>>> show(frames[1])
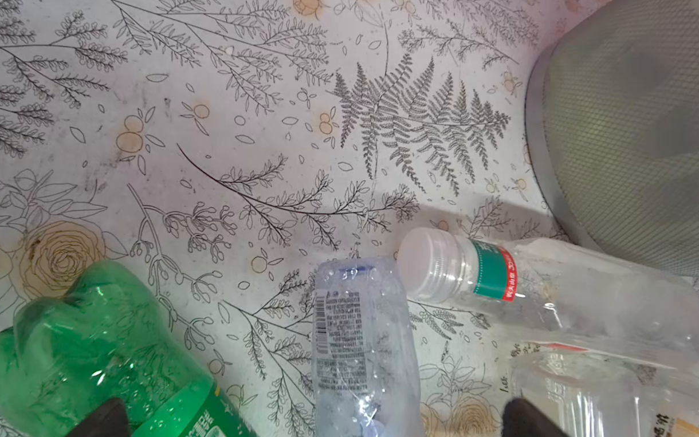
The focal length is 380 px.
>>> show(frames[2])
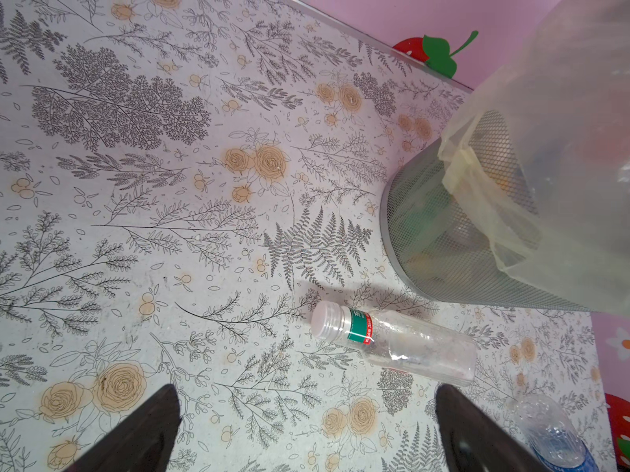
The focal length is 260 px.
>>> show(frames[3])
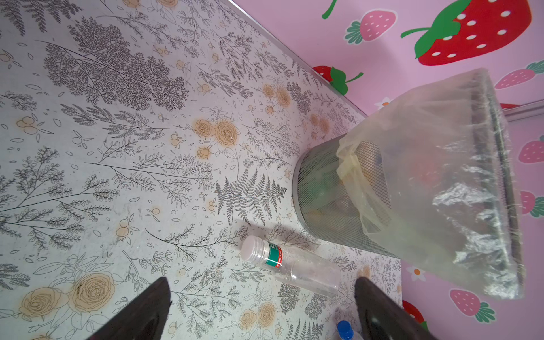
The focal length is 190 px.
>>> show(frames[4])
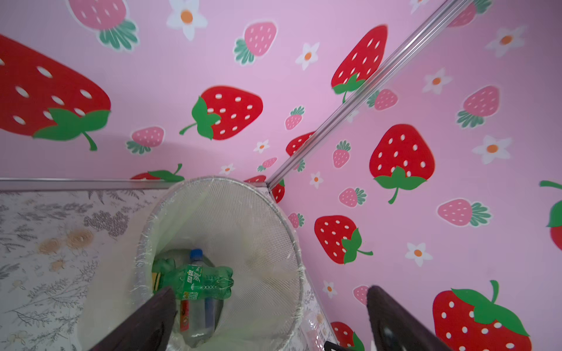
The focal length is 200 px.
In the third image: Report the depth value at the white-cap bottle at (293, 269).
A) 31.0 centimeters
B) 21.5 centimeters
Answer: A
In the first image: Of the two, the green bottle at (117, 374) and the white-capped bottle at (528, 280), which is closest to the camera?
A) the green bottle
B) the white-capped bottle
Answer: A
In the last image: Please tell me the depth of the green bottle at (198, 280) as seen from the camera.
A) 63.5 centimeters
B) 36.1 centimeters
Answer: B
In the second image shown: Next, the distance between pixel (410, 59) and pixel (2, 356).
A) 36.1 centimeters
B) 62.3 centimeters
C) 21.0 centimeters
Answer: B
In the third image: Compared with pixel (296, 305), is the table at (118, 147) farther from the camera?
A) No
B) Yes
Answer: A
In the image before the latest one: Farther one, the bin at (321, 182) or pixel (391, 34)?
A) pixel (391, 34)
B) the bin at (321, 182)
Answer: A
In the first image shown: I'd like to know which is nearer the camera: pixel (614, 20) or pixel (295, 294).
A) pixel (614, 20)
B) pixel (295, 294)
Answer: B
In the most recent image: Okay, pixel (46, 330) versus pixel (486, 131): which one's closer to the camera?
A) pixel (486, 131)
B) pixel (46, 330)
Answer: B
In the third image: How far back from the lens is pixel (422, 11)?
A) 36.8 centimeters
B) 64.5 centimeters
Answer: A
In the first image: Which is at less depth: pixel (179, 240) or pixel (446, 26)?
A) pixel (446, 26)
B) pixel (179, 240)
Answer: B
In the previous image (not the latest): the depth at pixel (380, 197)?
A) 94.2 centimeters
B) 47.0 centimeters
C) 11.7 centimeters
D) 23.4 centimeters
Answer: D
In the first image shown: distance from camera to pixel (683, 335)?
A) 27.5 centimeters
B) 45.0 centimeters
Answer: A
